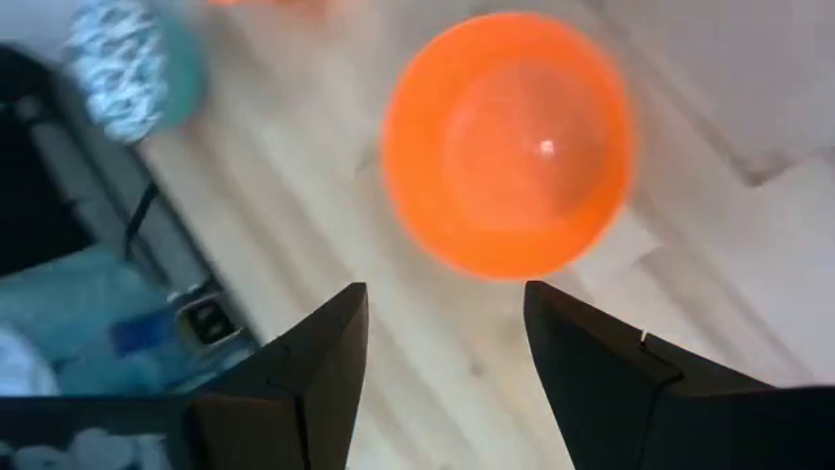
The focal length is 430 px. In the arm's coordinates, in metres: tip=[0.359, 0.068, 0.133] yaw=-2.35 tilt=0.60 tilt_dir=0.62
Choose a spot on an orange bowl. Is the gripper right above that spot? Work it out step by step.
Orange bowl: at (509, 132)
Spot straight below the gripper: (576, 216)
Gap right in the picture ≈ -0.041 m
Gap up in the picture ≈ 0.039 m
Picture right, in the arm's axes = (cos(yaw), sin(yaw)) = (cos(-2.35), sin(-2.35)) = (-0.703, -0.711)
Picture up, in the arm's axes = (-sin(yaw), cos(yaw)) = (0.711, -0.703)
Move = gap right × picture right + gap up × picture up = -0.041 × (-0.703, -0.711) + 0.039 × (0.711, -0.703) = (0.057, 0.002) m
Goal = tip + move = (0.359, 0.068) + (0.057, 0.002) = (0.416, 0.070) m
Distance to move = √(0.057² + 0.002²) = 0.057 m
Lined up (within 0.02 m)? 0.057 ≥ 0.02, so no
